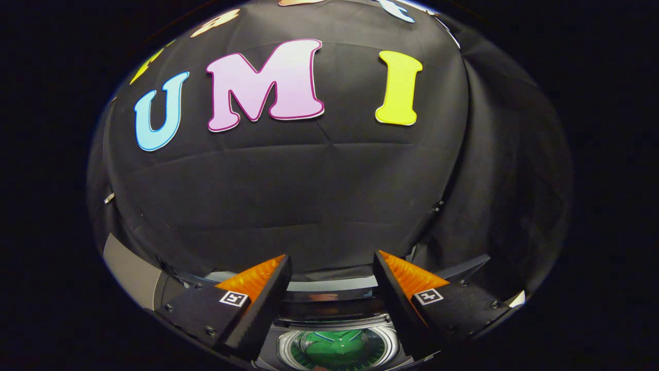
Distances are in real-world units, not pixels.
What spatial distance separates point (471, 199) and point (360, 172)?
0.52 meters

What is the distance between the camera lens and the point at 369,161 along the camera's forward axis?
52.8cm

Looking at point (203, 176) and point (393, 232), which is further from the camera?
point (393, 232)

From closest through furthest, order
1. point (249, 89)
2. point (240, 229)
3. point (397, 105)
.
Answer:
point (249, 89) < point (397, 105) < point (240, 229)

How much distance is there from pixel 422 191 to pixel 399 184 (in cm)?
13.6

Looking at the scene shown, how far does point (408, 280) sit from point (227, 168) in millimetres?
561

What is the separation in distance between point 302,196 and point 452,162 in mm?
639

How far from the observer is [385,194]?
60.5cm

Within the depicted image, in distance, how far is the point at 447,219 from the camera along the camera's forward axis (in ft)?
2.16

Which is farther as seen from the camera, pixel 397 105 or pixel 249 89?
pixel 397 105

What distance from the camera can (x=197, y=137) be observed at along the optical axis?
0.37 meters

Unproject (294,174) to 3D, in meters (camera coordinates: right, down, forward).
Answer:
(-0.124, -0.045, 0.512)

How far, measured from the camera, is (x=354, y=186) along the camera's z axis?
568 millimetres

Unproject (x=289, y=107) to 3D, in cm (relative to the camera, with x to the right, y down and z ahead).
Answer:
(-12.6, -25.4, 40.0)

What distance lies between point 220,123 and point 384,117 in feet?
1.67

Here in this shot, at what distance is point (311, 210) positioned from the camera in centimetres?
59.0

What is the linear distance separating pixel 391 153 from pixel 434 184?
28.2 cm

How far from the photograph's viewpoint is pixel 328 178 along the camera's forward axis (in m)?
0.54

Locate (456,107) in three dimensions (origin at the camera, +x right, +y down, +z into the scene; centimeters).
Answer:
(49.0, -36.4, 44.1)

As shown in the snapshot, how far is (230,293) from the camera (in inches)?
2.46

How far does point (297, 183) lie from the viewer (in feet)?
1.73

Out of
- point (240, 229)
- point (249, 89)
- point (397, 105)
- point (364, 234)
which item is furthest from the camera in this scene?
point (364, 234)
